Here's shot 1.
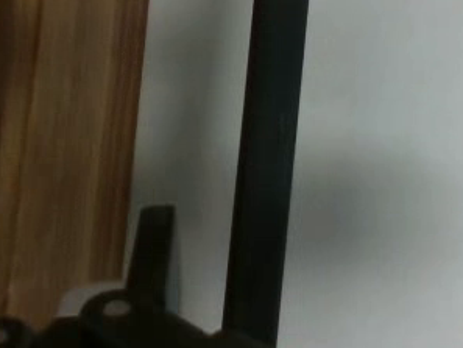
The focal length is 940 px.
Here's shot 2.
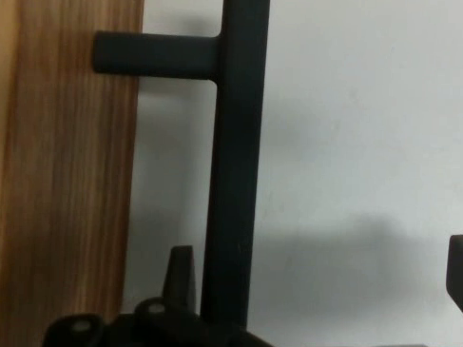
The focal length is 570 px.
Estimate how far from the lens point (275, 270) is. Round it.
24 cm
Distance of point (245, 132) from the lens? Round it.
18 cm
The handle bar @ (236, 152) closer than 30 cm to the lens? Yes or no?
yes
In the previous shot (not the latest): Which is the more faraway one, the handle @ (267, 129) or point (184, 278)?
point (184, 278)
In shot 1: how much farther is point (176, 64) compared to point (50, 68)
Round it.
10 cm
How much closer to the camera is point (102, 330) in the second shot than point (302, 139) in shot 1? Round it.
18 cm
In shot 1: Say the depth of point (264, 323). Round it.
25 cm
